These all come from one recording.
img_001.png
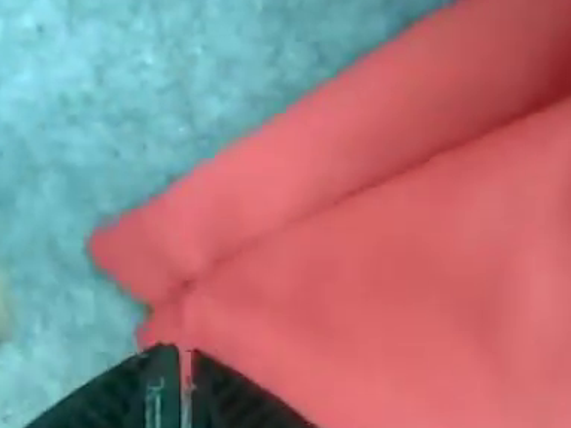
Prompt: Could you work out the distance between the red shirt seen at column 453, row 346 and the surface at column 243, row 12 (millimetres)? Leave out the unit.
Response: 77

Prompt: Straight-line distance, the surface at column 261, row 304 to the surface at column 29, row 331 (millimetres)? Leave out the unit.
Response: 52

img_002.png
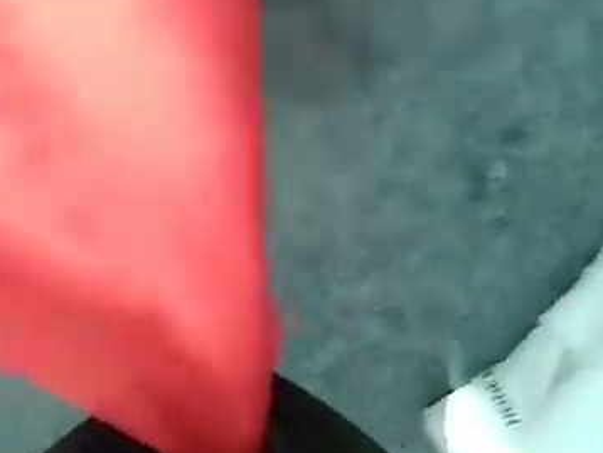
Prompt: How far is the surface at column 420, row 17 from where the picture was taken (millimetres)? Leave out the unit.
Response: 198

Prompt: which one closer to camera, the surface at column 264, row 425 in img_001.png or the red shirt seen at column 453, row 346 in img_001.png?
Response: surface at column 264, row 425 in img_001.png

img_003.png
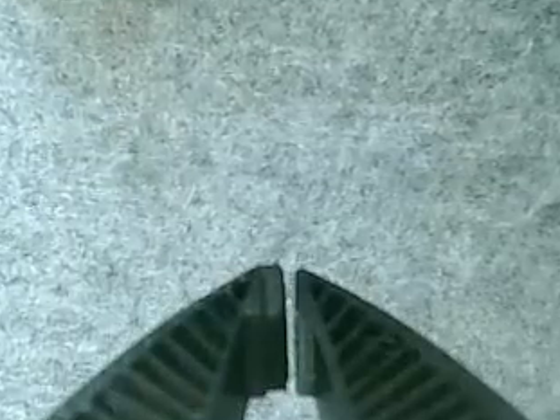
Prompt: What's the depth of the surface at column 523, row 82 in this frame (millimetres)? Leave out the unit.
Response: 224

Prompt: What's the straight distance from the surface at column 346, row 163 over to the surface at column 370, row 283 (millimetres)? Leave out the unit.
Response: 36

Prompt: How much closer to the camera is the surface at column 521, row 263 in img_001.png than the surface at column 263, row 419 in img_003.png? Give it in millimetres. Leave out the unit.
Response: 118

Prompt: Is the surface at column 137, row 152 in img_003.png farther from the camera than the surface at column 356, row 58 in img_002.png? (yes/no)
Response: Yes

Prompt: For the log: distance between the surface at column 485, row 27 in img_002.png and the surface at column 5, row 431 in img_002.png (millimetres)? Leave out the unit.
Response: 182

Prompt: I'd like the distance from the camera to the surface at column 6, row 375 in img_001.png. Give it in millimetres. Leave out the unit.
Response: 147

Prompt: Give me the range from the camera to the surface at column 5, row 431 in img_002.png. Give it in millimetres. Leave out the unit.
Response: 229

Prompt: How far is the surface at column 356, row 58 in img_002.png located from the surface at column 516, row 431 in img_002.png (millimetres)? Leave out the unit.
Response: 112

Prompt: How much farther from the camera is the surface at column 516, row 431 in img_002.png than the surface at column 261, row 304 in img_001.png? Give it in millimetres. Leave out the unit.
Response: 80

